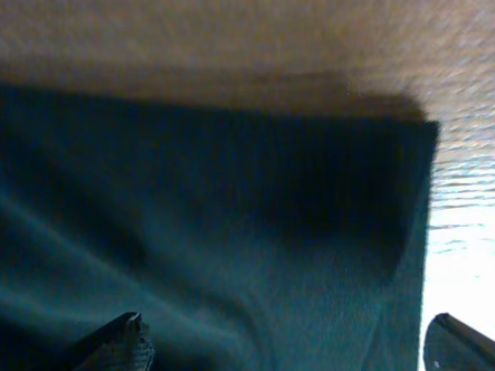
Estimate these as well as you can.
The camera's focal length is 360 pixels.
**Question:** left or right of the gripper, the fabric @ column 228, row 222?
**Answer:** left

